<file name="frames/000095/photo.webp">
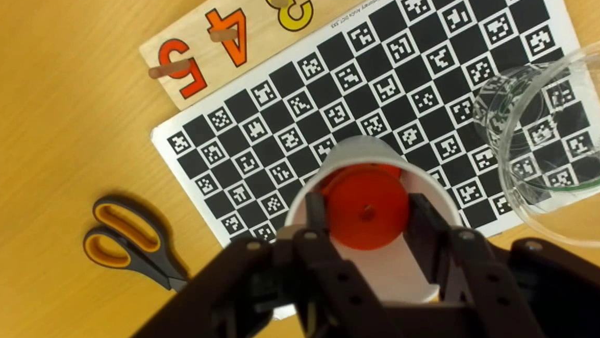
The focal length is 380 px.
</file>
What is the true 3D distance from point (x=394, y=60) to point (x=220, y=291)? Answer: 8.6 inches
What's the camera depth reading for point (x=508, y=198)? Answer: 7.0 inches
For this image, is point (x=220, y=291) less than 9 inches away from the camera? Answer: yes
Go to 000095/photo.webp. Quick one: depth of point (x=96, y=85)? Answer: 11.7 inches
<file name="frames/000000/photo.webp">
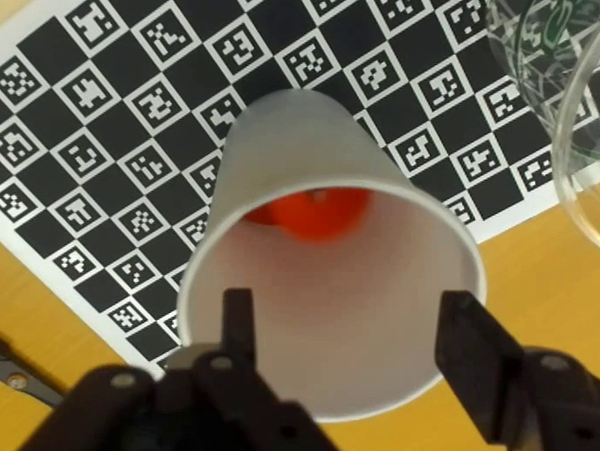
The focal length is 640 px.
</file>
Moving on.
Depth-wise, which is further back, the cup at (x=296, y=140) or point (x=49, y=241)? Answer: point (x=49, y=241)
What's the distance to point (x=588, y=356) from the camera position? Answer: 16.0 inches
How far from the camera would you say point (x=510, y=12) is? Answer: 9.9 inches
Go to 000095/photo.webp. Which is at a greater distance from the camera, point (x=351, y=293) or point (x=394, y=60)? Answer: point (x=394, y=60)
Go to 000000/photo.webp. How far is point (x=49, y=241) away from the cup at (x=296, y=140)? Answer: 5.8 inches
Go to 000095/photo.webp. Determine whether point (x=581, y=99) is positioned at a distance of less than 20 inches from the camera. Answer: yes
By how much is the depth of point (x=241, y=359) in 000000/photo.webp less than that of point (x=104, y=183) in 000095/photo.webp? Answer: 8.1 inches
